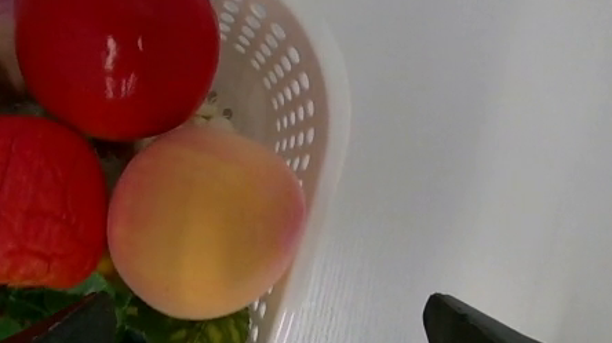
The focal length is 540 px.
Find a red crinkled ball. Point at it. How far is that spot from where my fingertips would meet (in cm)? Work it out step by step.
Where the fingertips would meet: pixel (273, 310), depth ≈ 14.9 cm
Red crinkled ball: pixel (10, 207), depth ≈ 17.8 cm
Forward = object depth - fingertip depth = 17.8 - 14.9 = 2.9 cm
Right of the fingertips ≈ -8.8 cm
Down from the fingertips ≈ -3.0 cm
Distance = sqrt(forward^2 + right^2 + down^2) = sqrt(2.9^2 + (-8.8)^2 + (-3.0)^2) = 9.7 cm
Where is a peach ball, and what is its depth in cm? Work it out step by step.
Pixel: (206, 221)
Edge pixels: (160, 311), (246, 138)
Span in the image = sqrt((246 - 160)^2 + (311 - 138)^2) = 193 px
Physical span ≈ 7.5 cm
Depth = focal length * physical span / span in the image = 540 * 7.5 / 193 = 21.0 cm
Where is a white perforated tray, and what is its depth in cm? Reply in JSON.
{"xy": [283, 84], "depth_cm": 26.0}
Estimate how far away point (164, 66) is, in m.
0.195
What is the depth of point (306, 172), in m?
0.237
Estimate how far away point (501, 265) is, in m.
0.332
